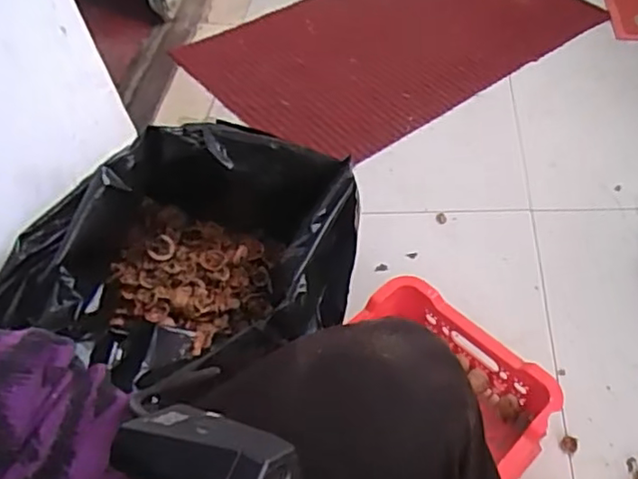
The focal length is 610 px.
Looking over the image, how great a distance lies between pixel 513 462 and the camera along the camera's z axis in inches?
25.17

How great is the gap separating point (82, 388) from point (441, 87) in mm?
1045

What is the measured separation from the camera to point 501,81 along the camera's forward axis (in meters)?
1.21

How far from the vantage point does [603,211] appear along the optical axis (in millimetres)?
946

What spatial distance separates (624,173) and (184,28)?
103.3 centimetres

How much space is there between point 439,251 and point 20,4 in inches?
23.86

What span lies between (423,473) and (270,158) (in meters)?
0.45

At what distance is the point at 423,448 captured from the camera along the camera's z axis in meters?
0.30

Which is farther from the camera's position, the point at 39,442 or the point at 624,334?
the point at 624,334

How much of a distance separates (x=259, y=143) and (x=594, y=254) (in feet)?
1.81

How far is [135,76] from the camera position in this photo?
145.0 cm

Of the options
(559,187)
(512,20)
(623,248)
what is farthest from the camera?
(512,20)

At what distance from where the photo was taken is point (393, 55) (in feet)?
4.23

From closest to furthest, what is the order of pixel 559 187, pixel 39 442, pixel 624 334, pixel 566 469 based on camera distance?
pixel 39 442 < pixel 566 469 < pixel 624 334 < pixel 559 187

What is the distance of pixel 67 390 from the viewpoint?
12.24 inches

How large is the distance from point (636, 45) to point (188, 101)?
976 millimetres

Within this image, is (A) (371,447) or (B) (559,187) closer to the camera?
(A) (371,447)

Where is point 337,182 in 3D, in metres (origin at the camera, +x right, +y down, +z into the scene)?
(0.028, -0.064, 0.688)

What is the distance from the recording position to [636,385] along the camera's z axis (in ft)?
2.45

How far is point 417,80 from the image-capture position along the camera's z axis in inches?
48.89

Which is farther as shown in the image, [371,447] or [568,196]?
[568,196]

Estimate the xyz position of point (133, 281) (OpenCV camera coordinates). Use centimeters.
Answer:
(-20.1, 4.8, 77.9)

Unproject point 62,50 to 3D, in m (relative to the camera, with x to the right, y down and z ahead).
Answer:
(-0.291, -0.228, 0.829)
